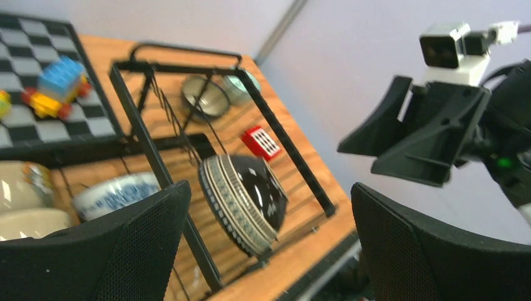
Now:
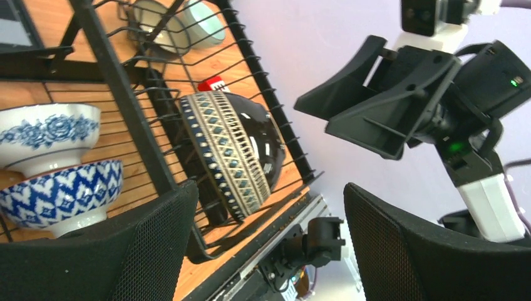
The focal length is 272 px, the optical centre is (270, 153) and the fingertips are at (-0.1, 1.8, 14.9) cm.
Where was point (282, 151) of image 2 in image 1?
[281, 196]
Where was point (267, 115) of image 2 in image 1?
[265, 169]
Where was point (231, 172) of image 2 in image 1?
[236, 218]
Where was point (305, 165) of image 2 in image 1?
[325, 199]
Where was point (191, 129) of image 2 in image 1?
[204, 189]
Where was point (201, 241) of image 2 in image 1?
[215, 270]
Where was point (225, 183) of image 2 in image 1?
[232, 228]
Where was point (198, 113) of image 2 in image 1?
[209, 176]
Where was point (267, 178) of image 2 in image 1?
[270, 219]
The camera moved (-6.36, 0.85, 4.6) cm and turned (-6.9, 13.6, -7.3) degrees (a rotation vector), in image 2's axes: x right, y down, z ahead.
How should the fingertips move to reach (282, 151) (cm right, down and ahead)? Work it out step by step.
In image 1: (281, 196)
Lens distortion: small
Corrected for the turn = (281, 196) rotated by (6.9, -13.6, 7.3) degrees = (213, 160)
Shift in x = 213 − 282 = -69 px
Pixels from centre = 213 − 270 = -57 px
Depth = (focal length × move right − pixels from centre × move ahead) ÷ shift = (272 × (-6.36) − (-57) × 4.6) ÷ (-69) = (-1729.92 − (-262.2)) ÷ (-69) = -1467.72 ÷ (-69) = 21.3 cm
Right of the camera = (x − centre x) × depth ÷ focal length = (282 − 270) × 21.3 ÷ 272 = 0.9 cm
Down from the camera = (y − centre y) × depth ÷ focal length = (151 − 153) × 21.3 ÷ 272 = -0.2 cm
Offset = (right, down, depth) − fingertips = (0.9, -0.2, 21.3) − (-0.1, 1.8, 14.9) = (1.0, -2.0, 6.4) cm
Is that point where the fingertips would close? no
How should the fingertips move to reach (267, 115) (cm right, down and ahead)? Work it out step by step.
In image 1: (265, 169)
Lens distortion: small
Corrected for the turn = (265, 169) rotated by (6.9, -13.6, 7.3) degrees = (199, 131)
Shift in x = 199 − 267 = -68 px
Pixels from centre = 199 − 270 = -71 px
Depth = (focal length × move right − pixels from centre × move ahead) ÷ shift = (272 × (-6.36) − (-71) × 4.6) ÷ (-68) = (-1729.92 − (-326.6)) ÷ (-68) = -1403.32 ÷ (-68) = 20.6 cm
Right of the camera = (x − centre x) × depth ÷ focal length = (267 − 270) × 20.6 ÷ 272 = -0.2 cm
Down from the camera = (y − centre y) × depth ÷ focal length = (115 − 153) × 20.6 ÷ 272 = -2.9 cm
Offset = (right, down, depth) − fingertips = (-0.2, -2.9, 20.6) − (-0.1, 1.8, 14.9) = (-0.1, -4.7, 5.7) cm
Is that point where the fingertips would close? no
